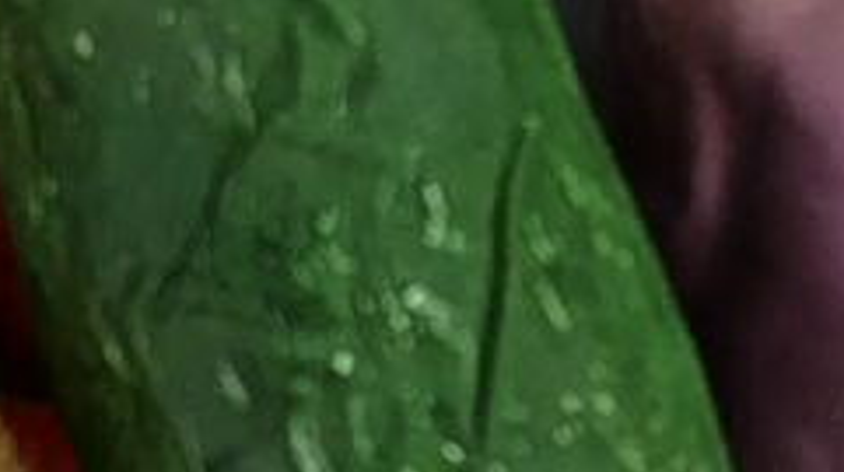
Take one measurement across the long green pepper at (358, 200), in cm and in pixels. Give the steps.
Physical size ≈ 3.5 cm
Endpoints: (41, 326), (591, 108)
Size in pixels = √((591 − 41)² + (326 − 108)²) = 592 px
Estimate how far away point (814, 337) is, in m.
0.104
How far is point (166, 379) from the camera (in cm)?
6.1
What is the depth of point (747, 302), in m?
0.106
